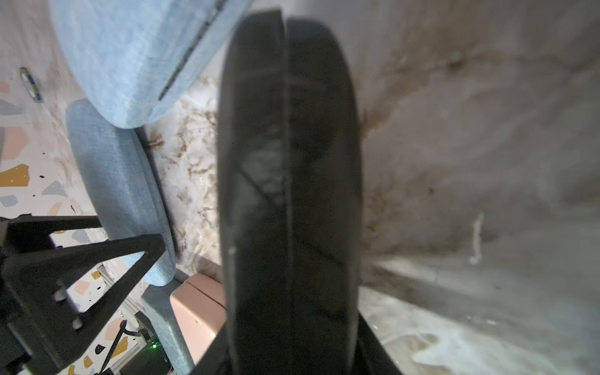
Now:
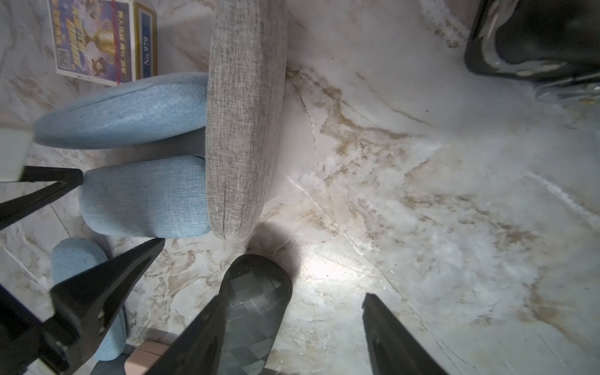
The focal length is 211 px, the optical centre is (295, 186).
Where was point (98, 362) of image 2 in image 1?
[150, 285]
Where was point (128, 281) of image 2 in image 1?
moved
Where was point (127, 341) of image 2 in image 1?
[177, 267]
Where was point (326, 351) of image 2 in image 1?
out of view
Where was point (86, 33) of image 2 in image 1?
out of view
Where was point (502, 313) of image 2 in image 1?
out of view
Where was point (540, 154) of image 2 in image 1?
out of view
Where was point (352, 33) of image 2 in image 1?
out of view
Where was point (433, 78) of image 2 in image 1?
out of view
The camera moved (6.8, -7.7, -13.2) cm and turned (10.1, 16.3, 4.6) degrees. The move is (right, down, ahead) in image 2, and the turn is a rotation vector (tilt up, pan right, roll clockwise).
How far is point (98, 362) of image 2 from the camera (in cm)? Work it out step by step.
Same point in image 1: (150, 285)
Lens distortion: small, but non-square pixels can throw off triangulation
Depth ~ 28.9 cm
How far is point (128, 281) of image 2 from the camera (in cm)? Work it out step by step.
Same point in image 1: it moved, so can't triangulate
Depth ~ 14.2 cm
